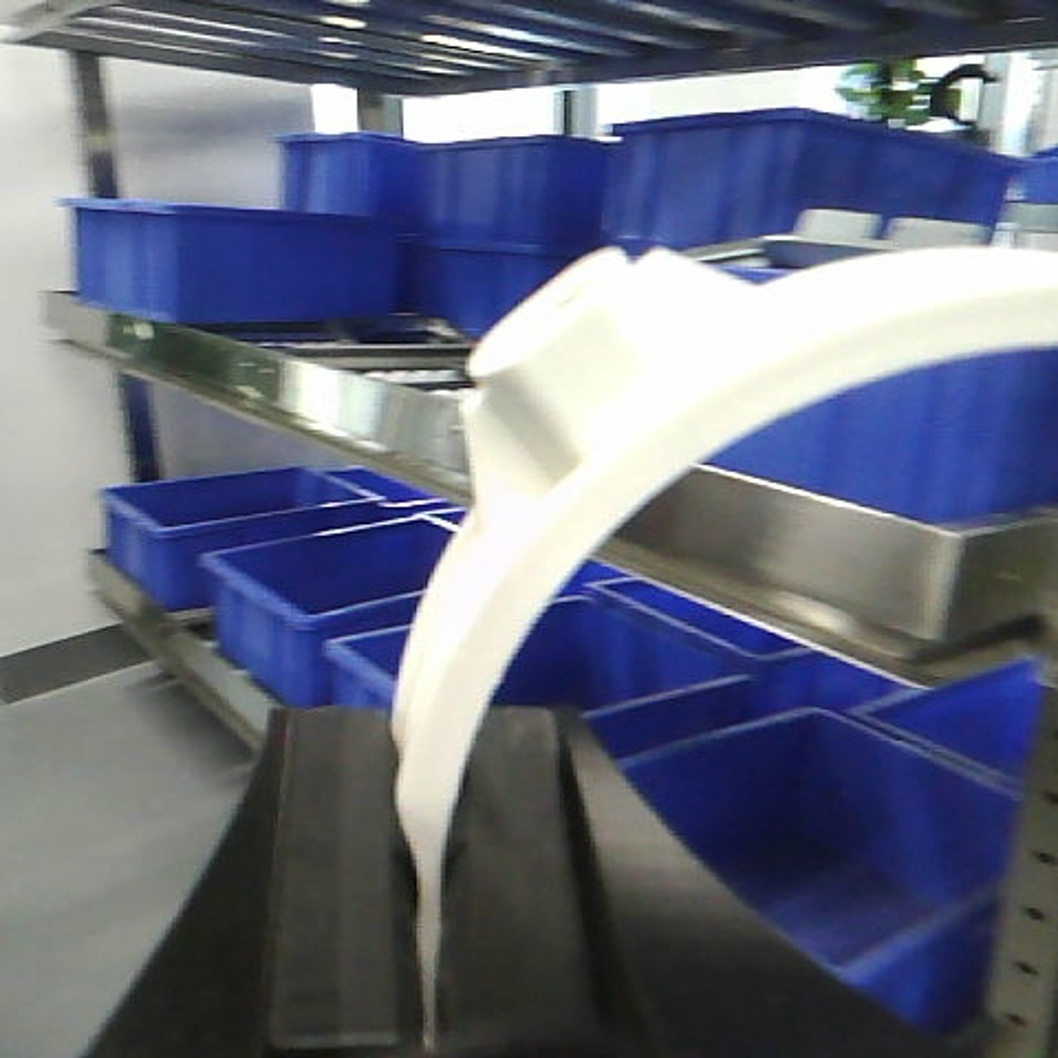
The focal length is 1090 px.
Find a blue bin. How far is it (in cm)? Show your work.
Position in the image: (166, 263)
Edges: (226, 320), (234, 210)
Apparent size = sqrt((234 - 226)^2 + (320 - 210)^2) = 110 px
Actual size: about 15.6 cm
Distance = focal length * actual size / apparent size = 1090 * 15.6 / 110 = 154.6 cm
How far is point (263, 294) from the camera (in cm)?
156.7
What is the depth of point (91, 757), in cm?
236.8
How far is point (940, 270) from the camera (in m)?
0.089
